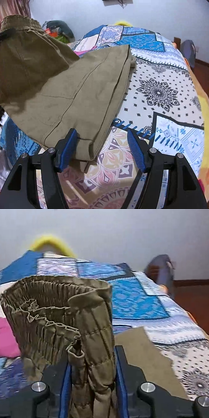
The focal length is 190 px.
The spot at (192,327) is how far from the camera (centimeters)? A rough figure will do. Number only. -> 52
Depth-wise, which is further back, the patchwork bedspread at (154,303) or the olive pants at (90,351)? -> patchwork bedspread
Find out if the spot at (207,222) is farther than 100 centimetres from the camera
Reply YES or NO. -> YES
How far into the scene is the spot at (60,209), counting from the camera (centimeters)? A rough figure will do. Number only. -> 132
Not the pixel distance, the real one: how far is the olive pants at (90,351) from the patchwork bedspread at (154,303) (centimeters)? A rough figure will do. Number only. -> 56
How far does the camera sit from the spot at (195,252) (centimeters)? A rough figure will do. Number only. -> 187
